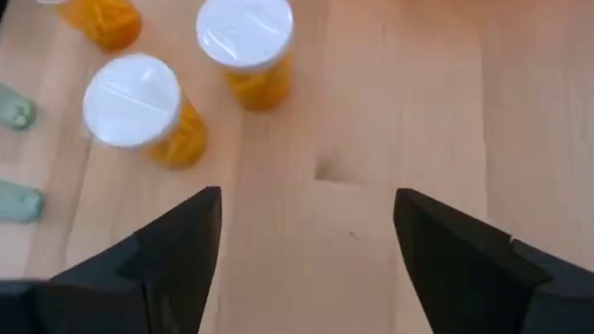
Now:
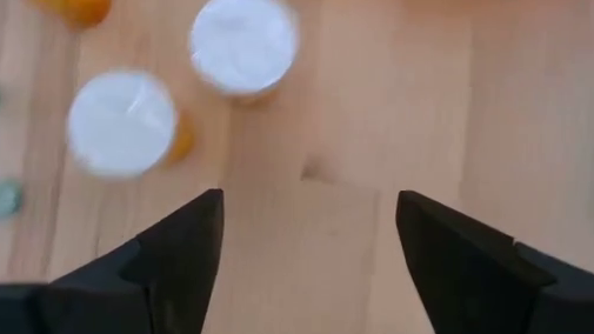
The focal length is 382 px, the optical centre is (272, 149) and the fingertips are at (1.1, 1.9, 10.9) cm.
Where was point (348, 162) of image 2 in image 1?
[362, 163]
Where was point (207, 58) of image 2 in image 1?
[211, 37]
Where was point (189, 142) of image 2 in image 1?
[203, 145]
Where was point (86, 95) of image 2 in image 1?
[102, 75]
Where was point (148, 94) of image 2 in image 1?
[156, 69]
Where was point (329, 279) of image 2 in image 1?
[349, 285]
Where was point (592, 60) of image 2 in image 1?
out of view
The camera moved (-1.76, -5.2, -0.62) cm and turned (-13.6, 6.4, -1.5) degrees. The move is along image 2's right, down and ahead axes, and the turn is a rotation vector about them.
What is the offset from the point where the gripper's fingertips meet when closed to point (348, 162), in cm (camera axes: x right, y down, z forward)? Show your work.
In image 1: (362, 163)
Lens distortion: small
Corrected for the turn = (362, 163) rotated by (13.6, -6.4, 1.5) degrees = (320, 74)
Shift in y = 74 - 162 = -88 px
Pixels from centre = 74 - 149 = -75 px
Depth = (focal length * move down - pixels from centre * move ahead) / shift = (382 * (-5.2) - (-75) * (-0.62)) / (-88) = (-1986.4 - 46.5) / (-88) = -2032.9 / (-88) = 23.1 cm
Right of the camera = (x - centre x) * depth / focal length = (348 - 272) * 23.1 / 382 = 4.6 cm
Down from the camera = (y - centre y) * depth / focal length = (162 - 149) * 23.1 / 382 = 0.8 cm
From the fingertips = (right, down, depth) - fingertips = (4.6, 0.8, 23.1) - (1.1, 1.9, 10.9) = (3.5, -1.1, 12.2) cm
Between the fingers? no
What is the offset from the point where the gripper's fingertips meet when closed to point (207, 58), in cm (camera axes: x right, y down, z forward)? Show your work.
In image 1: (211, 37)
Lens distortion: small
Corrected for the turn = (211, 37) rotated by (13.6, -6.4, 1.5) degrees = (161, -78)
Shift in y = -78 - 58 = -136 px
Pixels from centre = -78 - 149 = -227 px
Depth = (focal length * move down - pixels from centre * move ahead) / shift = (382 * (-5.2) - (-227) * (-0.62)) / (-136) = (-1986.4 - 140.74) / (-136) = -2127.14 / (-136) = 15.6 cm
Right of the camera = (x - centre x) * depth / focal length = (207 - 272) * 15.6 / 382 = -2.7 cm
Down from the camera = (y - centre y) * depth / focal length = (58 - 149) * 15.6 / 382 = -3.7 cm
From the fingertips = (right, down, depth) - fingertips = (-2.7, -3.7, 15.6) - (1.1, 1.9, 10.9) = (-3.8, -5.6, 4.7) cm
Between the fingers? no
